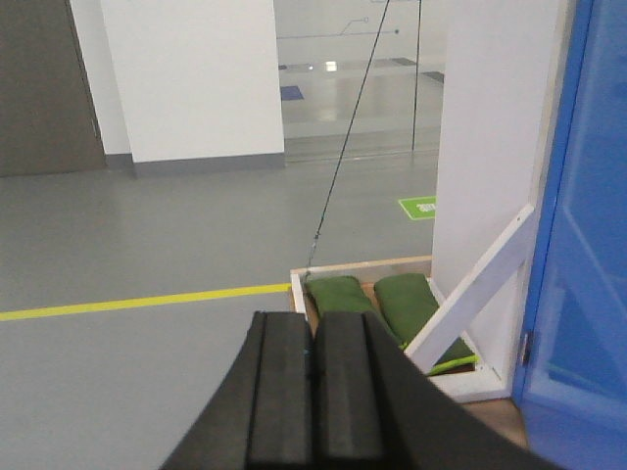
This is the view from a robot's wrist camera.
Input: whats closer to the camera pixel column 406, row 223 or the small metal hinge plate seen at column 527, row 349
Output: The small metal hinge plate seen at column 527, row 349
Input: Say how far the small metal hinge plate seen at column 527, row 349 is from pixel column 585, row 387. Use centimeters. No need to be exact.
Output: About 24 cm
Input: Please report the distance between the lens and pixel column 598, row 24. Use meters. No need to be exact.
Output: About 0.87 m
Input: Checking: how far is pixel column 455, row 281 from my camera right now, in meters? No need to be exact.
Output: About 1.60 m
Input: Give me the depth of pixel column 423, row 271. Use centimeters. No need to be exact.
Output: About 186 cm
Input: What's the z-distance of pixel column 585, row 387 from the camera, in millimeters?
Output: About 967 mm
